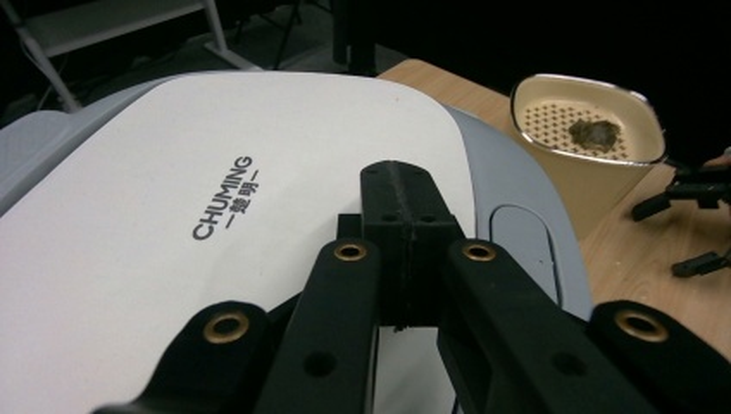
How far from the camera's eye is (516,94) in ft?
1.320

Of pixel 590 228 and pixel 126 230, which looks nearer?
pixel 126 230

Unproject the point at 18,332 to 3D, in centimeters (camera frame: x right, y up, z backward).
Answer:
(-8.7, -3.1, -9.3)

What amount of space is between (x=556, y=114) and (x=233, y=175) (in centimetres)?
38.8

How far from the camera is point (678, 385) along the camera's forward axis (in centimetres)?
4.8

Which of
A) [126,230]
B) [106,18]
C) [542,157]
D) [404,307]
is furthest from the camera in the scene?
[106,18]

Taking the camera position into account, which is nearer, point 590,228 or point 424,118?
point 424,118

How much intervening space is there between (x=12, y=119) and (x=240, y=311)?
7.171 feet

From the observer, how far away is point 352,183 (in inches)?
5.12

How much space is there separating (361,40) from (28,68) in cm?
142.3

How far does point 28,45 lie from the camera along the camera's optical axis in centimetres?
143.1

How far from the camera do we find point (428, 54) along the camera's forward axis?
140.2 centimetres

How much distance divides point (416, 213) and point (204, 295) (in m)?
0.060

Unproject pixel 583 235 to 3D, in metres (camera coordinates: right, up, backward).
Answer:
(0.247, -0.032, -0.422)

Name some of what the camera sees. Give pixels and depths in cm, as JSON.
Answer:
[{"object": "cream canister", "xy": [595, 163], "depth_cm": 32.9}]

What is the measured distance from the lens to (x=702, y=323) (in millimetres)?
365

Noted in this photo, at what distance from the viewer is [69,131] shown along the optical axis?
0.499 ft

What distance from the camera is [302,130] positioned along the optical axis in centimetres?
15.7
